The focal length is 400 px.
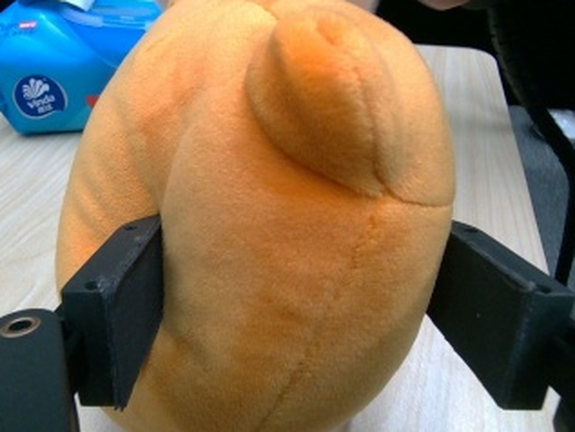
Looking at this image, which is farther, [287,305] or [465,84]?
[465,84]

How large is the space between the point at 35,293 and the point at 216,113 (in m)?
0.159

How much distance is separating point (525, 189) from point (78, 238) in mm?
230

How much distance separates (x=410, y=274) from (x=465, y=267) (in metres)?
0.017

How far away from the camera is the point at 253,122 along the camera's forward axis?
0.069 meters

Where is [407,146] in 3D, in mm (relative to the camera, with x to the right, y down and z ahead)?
(20, -12, 68)

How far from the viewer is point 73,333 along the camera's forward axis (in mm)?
60

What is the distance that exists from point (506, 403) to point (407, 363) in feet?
0.285

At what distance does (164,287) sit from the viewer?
0.266ft

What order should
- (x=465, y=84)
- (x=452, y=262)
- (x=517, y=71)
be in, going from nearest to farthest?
(x=452, y=262) → (x=517, y=71) → (x=465, y=84)

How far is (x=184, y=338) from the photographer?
2.99 inches

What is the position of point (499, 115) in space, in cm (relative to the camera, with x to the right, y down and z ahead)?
(14.9, -7.1, 28.8)

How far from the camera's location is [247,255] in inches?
2.73

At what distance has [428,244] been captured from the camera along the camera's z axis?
0.073m

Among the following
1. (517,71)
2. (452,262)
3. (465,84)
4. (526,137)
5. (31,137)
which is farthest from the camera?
(526,137)

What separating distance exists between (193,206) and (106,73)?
219 millimetres

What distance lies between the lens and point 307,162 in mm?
67

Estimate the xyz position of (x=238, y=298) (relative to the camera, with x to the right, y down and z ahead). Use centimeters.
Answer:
(-0.9, 1.5, 7.0)

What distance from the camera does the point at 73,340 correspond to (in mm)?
59

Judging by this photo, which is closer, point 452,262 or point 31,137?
point 452,262

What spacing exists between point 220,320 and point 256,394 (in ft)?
0.049

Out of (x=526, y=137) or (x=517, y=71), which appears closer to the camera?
(x=517, y=71)

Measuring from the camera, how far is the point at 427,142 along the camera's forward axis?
0.233 feet
